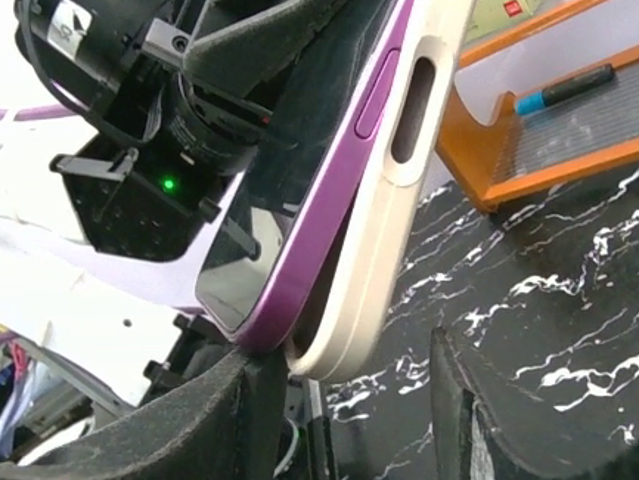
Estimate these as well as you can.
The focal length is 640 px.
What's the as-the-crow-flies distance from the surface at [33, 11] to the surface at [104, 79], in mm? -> 36 mm
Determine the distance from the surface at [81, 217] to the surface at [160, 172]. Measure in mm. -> About 62 mm, straight-line.
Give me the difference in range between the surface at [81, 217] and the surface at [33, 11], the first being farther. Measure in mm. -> It's 74 mm farther away.
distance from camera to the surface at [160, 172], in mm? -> It's about 317 mm away.
